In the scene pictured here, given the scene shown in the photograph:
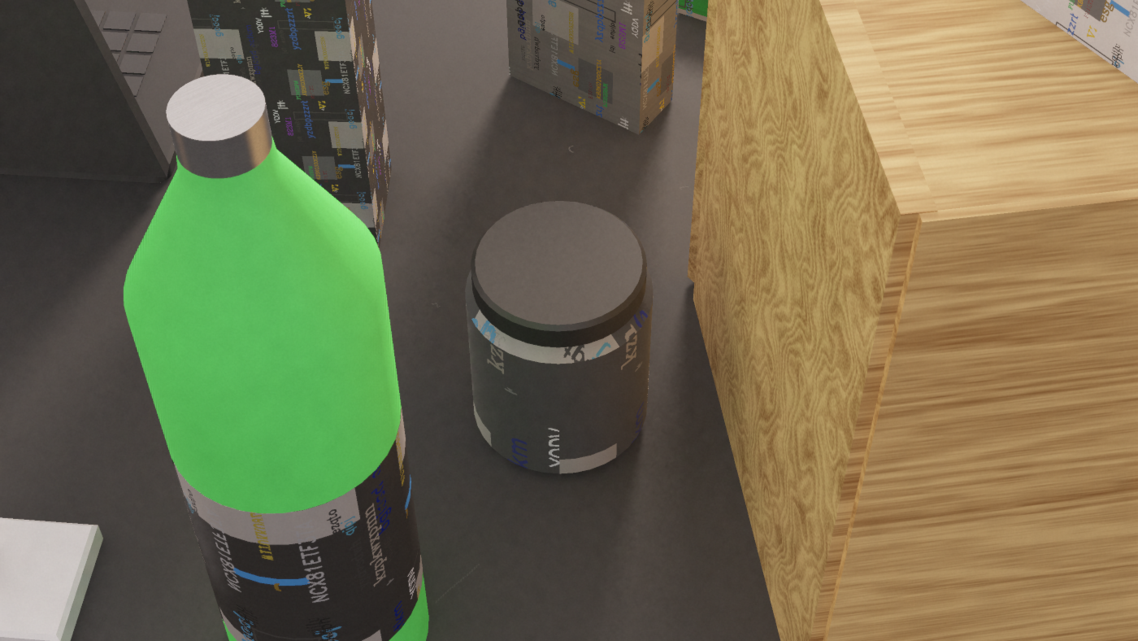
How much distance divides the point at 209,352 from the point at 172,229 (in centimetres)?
4.1

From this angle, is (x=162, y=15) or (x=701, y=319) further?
(x=162, y=15)

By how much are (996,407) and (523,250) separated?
252mm

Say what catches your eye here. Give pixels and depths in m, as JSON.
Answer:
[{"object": "jar", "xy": [559, 336], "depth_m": 0.718}]

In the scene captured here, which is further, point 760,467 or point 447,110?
point 447,110

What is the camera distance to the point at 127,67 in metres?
0.970

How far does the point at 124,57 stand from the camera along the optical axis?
0.976m

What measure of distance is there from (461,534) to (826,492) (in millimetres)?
216

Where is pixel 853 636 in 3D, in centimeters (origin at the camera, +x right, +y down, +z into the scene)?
(11.5, 12.8, 67.3)

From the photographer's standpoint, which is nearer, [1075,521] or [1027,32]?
[1027,32]

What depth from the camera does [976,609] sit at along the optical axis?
0.671m

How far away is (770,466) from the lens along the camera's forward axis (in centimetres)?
71.7

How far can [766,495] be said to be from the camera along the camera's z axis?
0.735m

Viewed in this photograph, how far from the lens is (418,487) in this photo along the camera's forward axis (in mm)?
793

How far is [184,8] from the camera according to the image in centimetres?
100.6

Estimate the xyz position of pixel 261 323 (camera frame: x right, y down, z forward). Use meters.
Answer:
(-0.099, 0.001, 0.533)

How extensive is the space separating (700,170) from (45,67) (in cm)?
32.6

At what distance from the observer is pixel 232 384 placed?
541 millimetres
